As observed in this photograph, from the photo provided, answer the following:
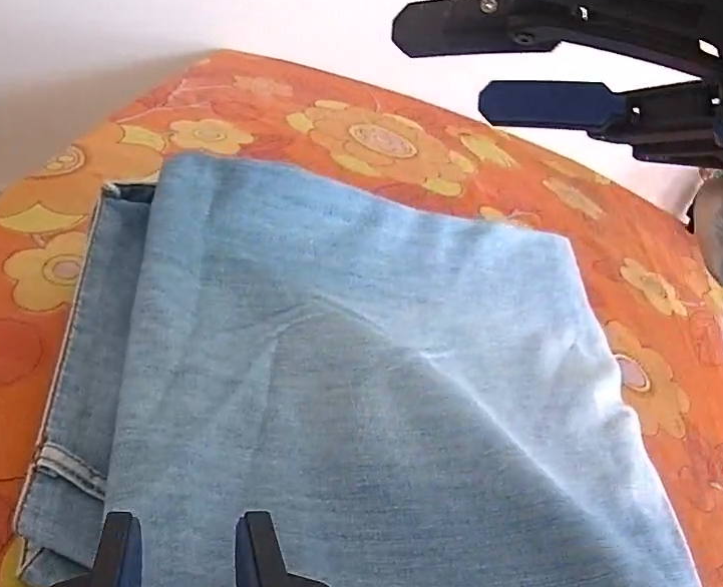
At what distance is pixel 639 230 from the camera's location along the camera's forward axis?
0.608 m

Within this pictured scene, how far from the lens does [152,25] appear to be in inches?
26.89

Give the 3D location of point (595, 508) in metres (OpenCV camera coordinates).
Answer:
(0.101, 0.082, 0.232)

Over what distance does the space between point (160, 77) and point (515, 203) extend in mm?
469

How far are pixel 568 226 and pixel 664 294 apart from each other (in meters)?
0.105

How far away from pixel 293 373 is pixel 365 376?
0.029 metres

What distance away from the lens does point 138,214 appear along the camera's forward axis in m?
0.266

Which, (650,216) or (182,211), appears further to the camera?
(650,216)

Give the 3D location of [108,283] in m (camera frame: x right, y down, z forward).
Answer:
(-0.104, -0.005, 0.240)

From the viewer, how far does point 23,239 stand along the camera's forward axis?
0.301 metres

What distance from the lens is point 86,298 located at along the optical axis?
232mm

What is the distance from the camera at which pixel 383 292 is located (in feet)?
0.947

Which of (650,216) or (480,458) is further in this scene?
(650,216)

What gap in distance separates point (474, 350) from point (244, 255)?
11.4 centimetres

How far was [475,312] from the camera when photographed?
0.304 meters

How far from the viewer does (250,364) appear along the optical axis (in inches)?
8.66

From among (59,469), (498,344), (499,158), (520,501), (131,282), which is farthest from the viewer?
(499,158)

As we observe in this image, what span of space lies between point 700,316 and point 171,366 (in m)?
0.491

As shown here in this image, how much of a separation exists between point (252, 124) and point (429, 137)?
0.184 metres

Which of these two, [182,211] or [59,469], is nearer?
[59,469]

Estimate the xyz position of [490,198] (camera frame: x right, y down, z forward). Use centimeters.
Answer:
(11.3, -8.1, 51.8)

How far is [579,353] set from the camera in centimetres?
31.7

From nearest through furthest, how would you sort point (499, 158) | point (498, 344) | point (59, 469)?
point (59, 469) → point (498, 344) → point (499, 158)
